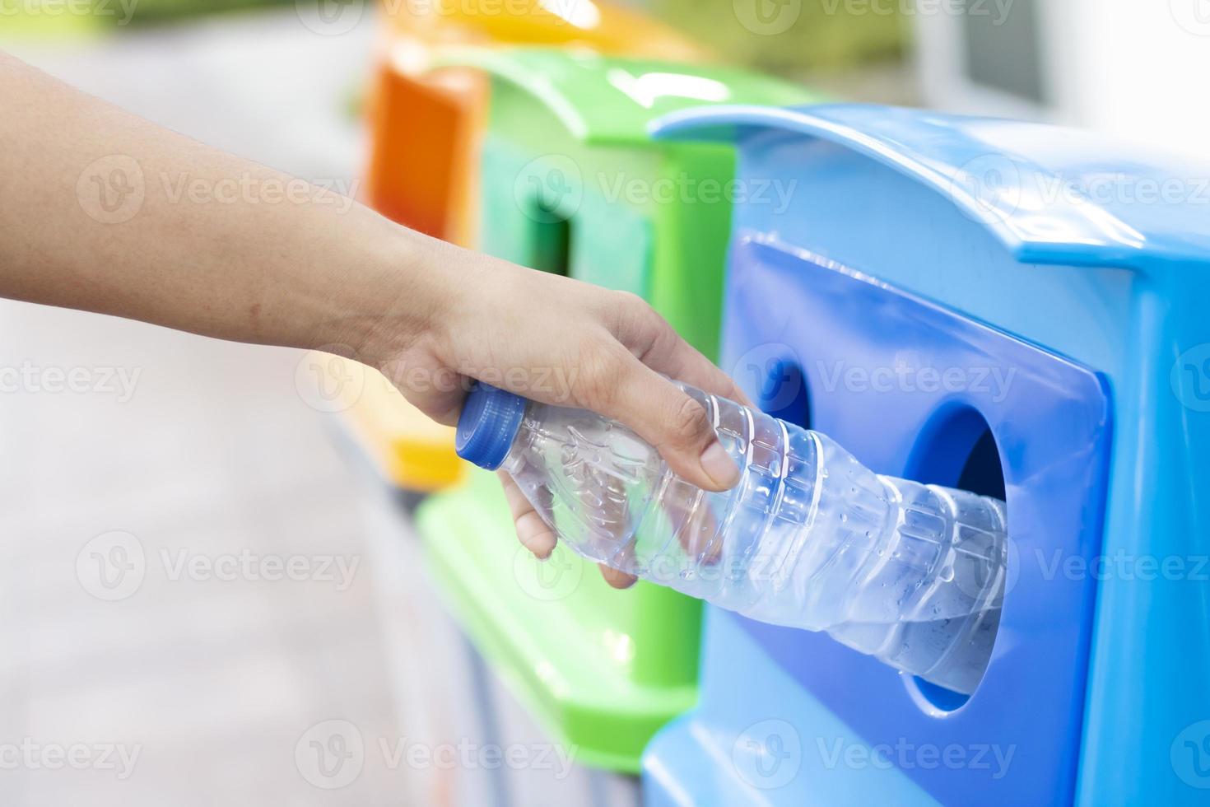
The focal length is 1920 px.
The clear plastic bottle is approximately 3 inches in width.
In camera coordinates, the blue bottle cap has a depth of 26 inches.
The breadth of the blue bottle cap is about 1 inch.
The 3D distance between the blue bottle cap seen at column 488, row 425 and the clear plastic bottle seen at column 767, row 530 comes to 5 inches.
